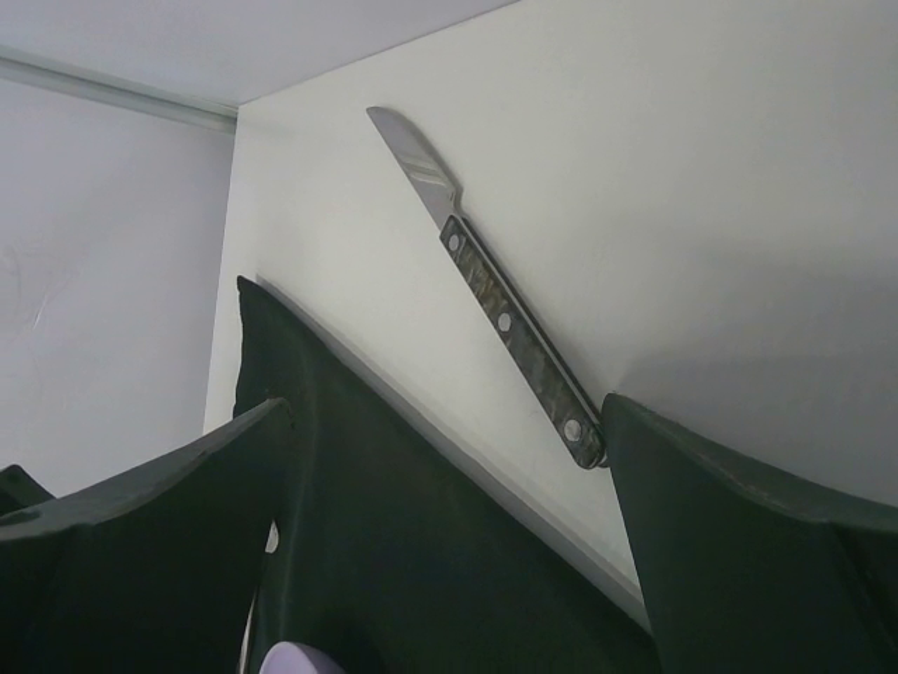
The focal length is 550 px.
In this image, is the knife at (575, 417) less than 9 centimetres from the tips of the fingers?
yes
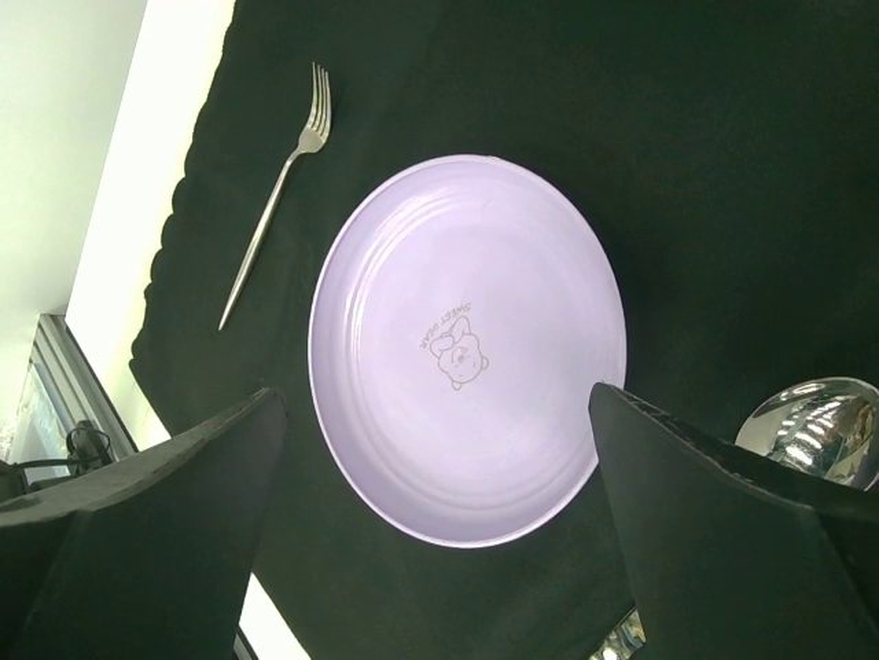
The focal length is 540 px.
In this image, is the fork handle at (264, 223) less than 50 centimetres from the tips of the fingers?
yes
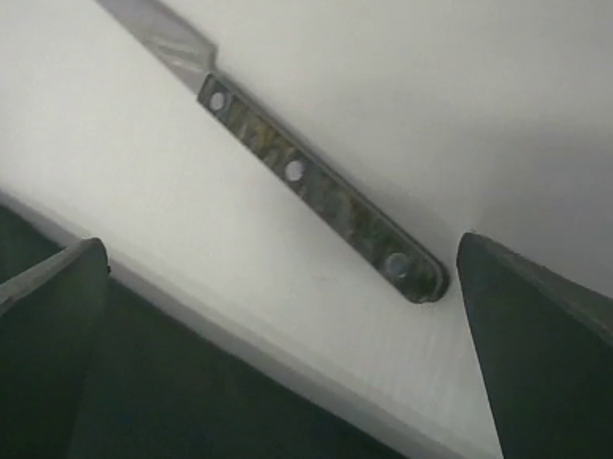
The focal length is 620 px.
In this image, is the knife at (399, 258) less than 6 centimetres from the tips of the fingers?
yes
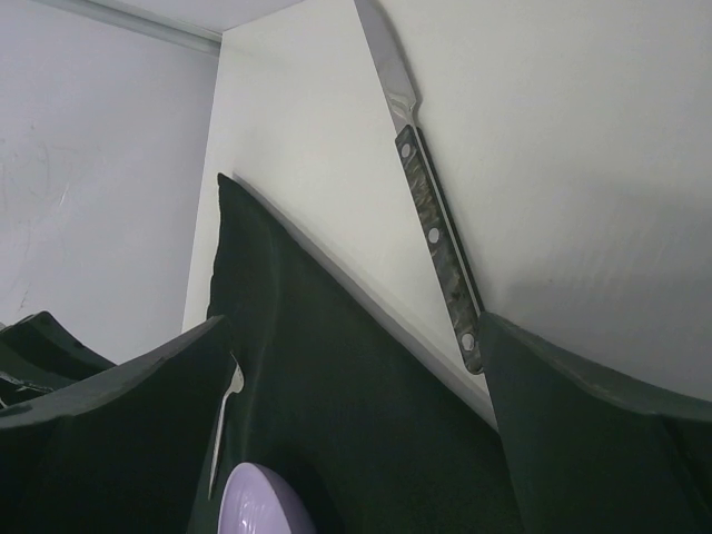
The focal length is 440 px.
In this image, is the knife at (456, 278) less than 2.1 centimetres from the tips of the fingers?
no
